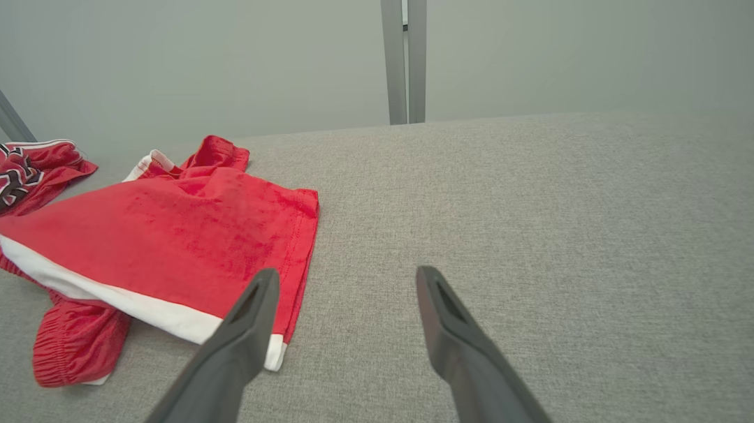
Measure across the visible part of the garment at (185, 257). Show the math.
Real size: about 24.1 cm
Opposite edges: (7, 270), (311, 248)
Apparent size = sqrt((311 - 7)^2 + (270 - 248)^2) = 305 px
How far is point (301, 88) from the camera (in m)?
0.716
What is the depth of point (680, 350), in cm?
17.5
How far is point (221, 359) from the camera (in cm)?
7.4
